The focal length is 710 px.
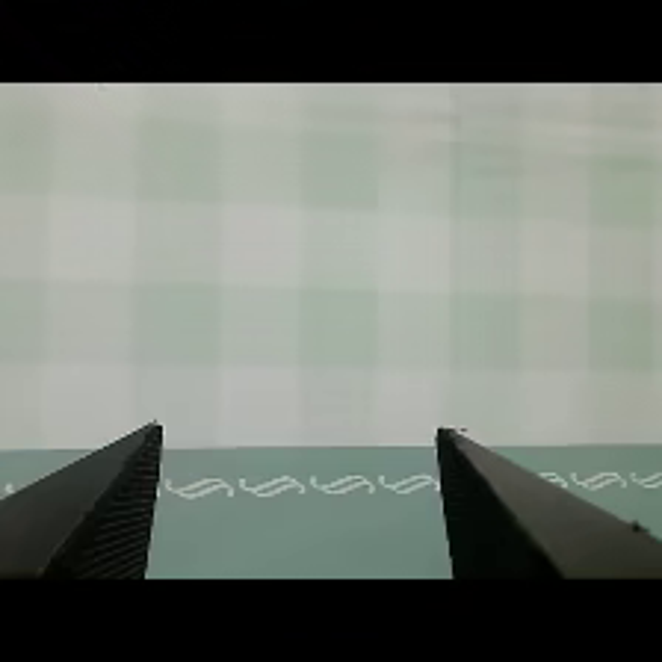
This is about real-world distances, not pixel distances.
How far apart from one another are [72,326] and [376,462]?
15.6 cm

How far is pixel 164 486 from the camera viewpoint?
0.323 m

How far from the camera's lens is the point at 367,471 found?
34.4 centimetres

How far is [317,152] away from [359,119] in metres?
0.028

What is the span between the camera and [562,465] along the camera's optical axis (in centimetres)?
36.5

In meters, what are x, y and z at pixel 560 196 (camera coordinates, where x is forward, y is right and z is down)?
(0.374, 0.133, -0.077)

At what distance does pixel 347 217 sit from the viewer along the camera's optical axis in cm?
35.0

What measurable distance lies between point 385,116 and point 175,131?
106 millimetres

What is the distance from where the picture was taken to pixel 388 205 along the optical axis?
1.165ft

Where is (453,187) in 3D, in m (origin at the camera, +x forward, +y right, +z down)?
(0.363, 0.074, -0.079)

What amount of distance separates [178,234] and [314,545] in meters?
0.160

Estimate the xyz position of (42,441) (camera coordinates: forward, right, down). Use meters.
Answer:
(0.313, -0.117, 0.044)

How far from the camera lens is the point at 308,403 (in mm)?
339

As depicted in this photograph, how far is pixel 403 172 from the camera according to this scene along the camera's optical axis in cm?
35.8

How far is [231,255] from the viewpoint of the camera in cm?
33.7

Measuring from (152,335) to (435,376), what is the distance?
0.139 meters

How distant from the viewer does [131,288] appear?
32.6 cm

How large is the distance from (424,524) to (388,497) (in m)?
0.023
